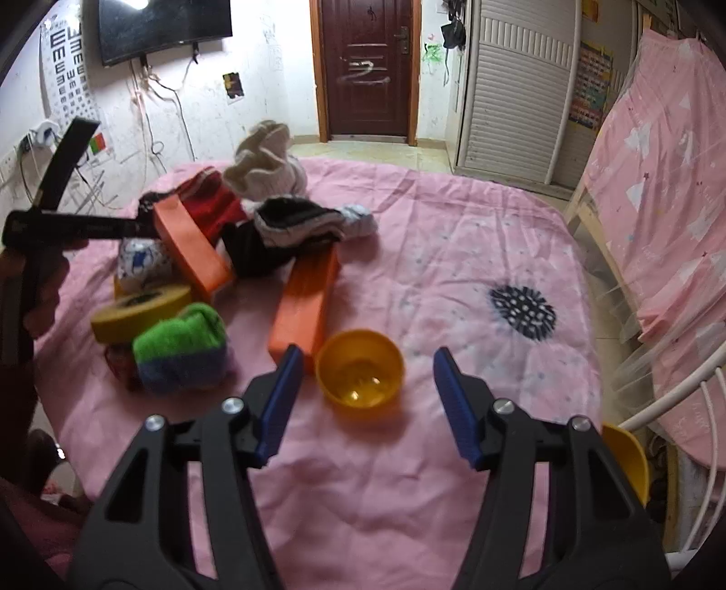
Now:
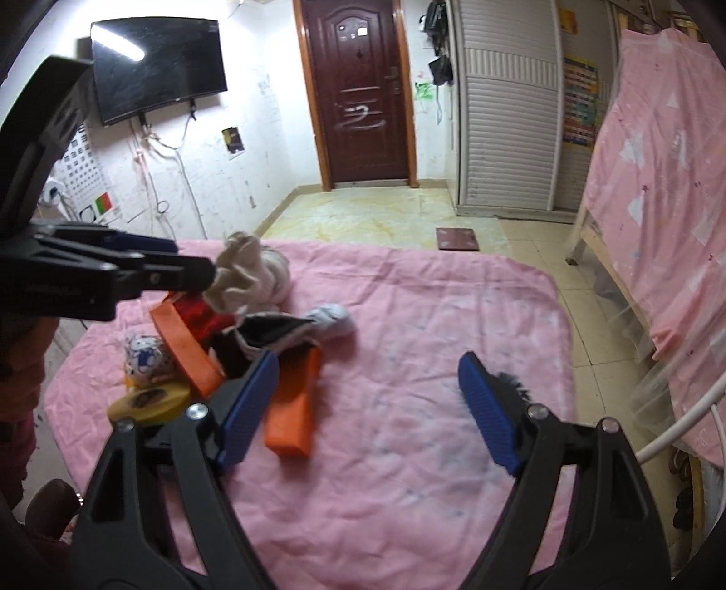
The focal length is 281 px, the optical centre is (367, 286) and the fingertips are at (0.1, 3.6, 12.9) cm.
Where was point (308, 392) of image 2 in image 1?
[326, 291]
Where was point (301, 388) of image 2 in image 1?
[319, 286]
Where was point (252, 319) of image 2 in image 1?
[276, 200]
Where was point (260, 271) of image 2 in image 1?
[286, 161]
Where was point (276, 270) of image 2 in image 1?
[296, 170]
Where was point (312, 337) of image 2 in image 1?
[338, 229]
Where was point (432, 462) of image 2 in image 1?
[468, 364]
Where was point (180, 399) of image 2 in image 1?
[178, 297]
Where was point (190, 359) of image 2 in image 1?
[195, 253]
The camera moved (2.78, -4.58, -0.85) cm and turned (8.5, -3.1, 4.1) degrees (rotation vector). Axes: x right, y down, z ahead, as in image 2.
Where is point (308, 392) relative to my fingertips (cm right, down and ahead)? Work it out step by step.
Same point in image 1: (326, 291)
Lens distortion: too large to triangulate
Depth ≈ 17.3 cm
Right of the camera ≈ -3.9 cm
Down from the camera ≈ 7.0 cm
Offset = (right, down, depth) - fingertips = (-3.9, 7.0, 17.3) - (0.1, 3.6, 12.9) = (-4.0, 3.4, 4.4) cm
Between the fingers? no
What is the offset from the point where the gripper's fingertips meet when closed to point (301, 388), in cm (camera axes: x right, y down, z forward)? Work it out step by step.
Same point in image 1: (319, 286)
Lens distortion: too large to triangulate
Depth ≈ 17.1 cm
Right of the camera ≈ -4.3 cm
Down from the camera ≈ 6.7 cm
Offset = (right, down, depth) - fingertips = (-4.3, 6.7, 17.1) - (0.1, 3.6, 12.9) = (-4.4, 3.1, 4.2) cm
Between the fingers? no
